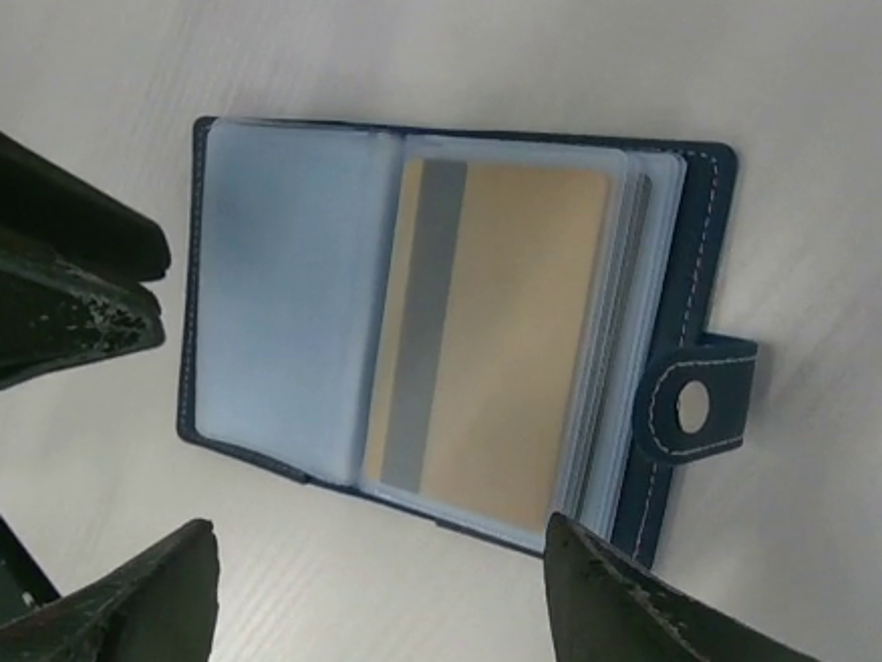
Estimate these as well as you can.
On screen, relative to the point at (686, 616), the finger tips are higher.
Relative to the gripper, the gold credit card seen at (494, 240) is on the right.
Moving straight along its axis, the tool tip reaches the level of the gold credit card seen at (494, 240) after 78 mm.
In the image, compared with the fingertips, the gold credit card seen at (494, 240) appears higher.
